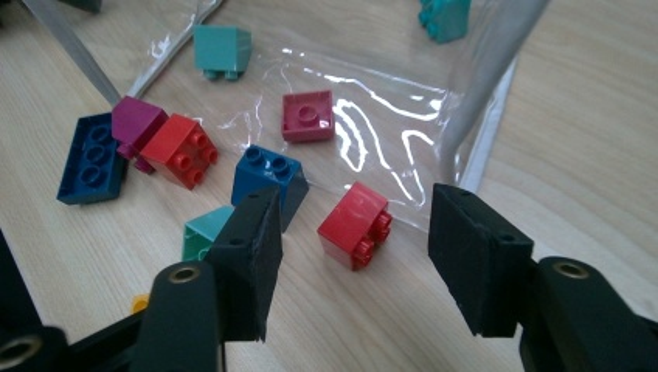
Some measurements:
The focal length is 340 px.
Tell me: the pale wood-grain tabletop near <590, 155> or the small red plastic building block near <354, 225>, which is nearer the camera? the small red plastic building block
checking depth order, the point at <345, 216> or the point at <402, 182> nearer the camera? the point at <345, 216>
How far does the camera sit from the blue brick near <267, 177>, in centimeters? roughly 17.2 centimeters
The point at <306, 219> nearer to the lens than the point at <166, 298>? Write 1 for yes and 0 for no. 0
